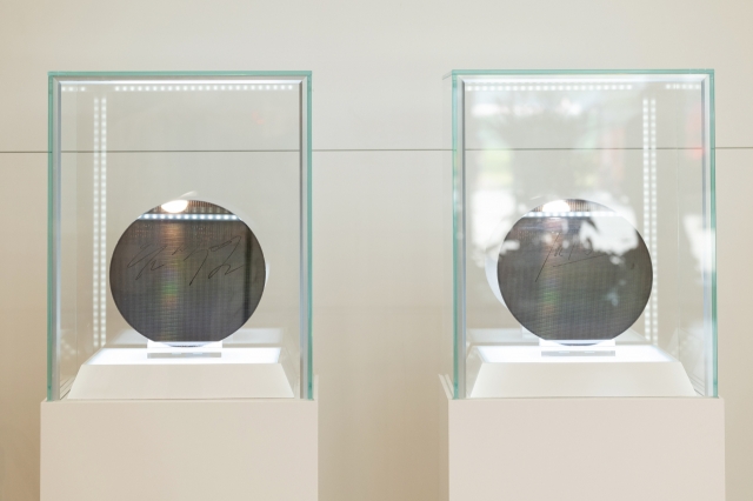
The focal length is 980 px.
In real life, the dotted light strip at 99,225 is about 50 cm long.
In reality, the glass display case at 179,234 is 52 cm wide.
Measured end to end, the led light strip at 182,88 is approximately 47 cm.
